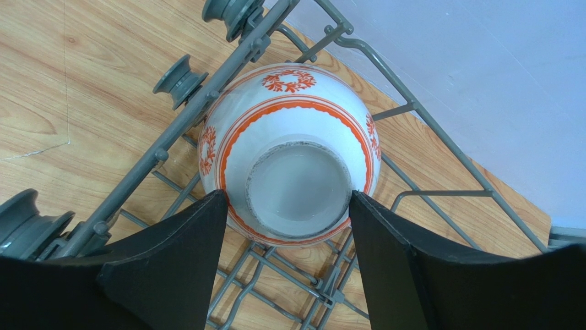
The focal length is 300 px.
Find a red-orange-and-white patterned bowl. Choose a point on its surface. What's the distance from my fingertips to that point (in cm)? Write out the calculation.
Where the fingertips would meet: pixel (288, 198), depth ~ 14.9 cm
Red-orange-and-white patterned bowl: pixel (290, 145), depth ~ 12.7 cm
Ahead = object depth - fingertip depth = 12.7 - 14.9 = -2.2 cm
Right of the fingertips ~ 0.1 cm
Down from the fingertips ~ -2.5 cm
Total distance = sqrt(ahead**2 + right**2 + down**2) = sqrt((-2.2)**2 + 0.1**2 + (-2.5)**2) = 3.3 cm
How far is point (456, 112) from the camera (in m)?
0.26
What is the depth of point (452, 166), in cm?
31.0
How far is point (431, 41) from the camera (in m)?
0.20
